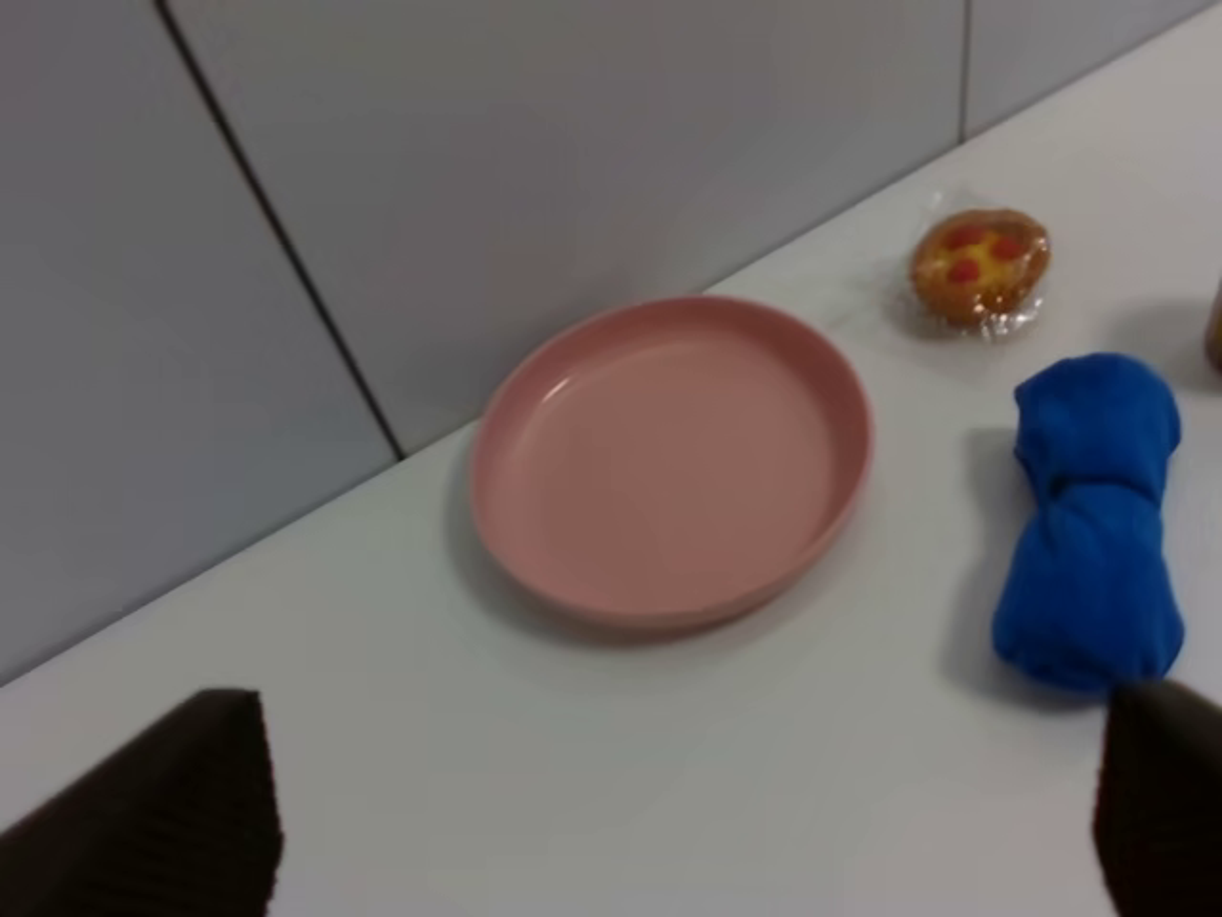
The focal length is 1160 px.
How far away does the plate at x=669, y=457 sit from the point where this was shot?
574 millimetres
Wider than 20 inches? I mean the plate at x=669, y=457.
no
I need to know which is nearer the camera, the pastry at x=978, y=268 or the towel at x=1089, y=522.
the towel
